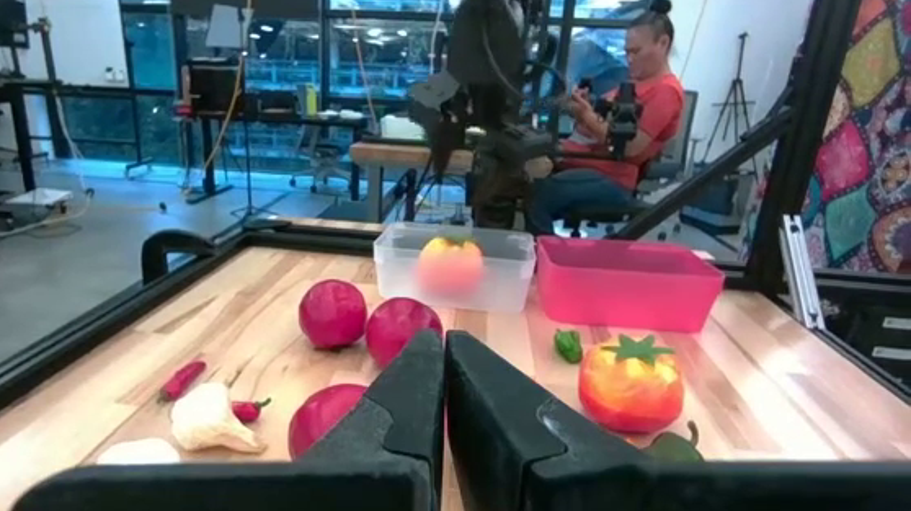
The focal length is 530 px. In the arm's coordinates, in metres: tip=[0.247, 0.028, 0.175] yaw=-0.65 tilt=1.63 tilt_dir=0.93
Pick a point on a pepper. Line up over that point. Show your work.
Pepper: pixel (190, 371)
Where the gripper would land: below the image
Offset right in the image ~ -0.174 m
Offset up in the image ~ 0.298 m
Image right, in the arm's axes = (cos(yaw), sin(yaw)) = (cos(-0.65), sin(-0.65)) = (0.796, -0.605)
Image up, in the arm's axes = (-sin(yaw), cos(yaw)) = (0.605, 0.796)
Move = offset right * image right + offset up * image up = -0.174 * (0.796, -0.605) + 0.298 * (0.605, 0.796) = (0.042, 0.342) m
Target = tip + move = (0.247, 0.028) + (0.042, 0.342) = (0.289, 0.370) m
Length of the move = sqrt(0.042**2 + 0.342**2) = 0.345 m
Lined up to begin with (within 0.02 m)? 0.345 >= 0.02, so no
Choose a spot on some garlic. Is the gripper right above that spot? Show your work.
Garlic: pixel (204, 423)
Where the gripper would land: below the image
Offset right in the image ~ -0.128 m
Offset up in the image ~ 0.205 m
Image right, in the arm's axes = (cos(yaw), sin(yaw)) = (cos(-0.65), sin(-0.65)) = (0.796, -0.605)
Image up, in the arm's axes = (-sin(yaw), cos(yaw)) = (0.605, 0.796)
Move = offset right * image right + offset up * image up = -0.128 * (0.796, -0.605) + 0.205 * (0.605, 0.796) = (0.022, 0.241) m
Target = tip + move = (0.247, 0.028) + (0.022, 0.241) = (0.269, 0.269) m
Length of the move = sqrt(0.022**2 + 0.241**2) = 0.242 m
Lined up (within 0.02 m)? 0.242 >= 0.02, so no
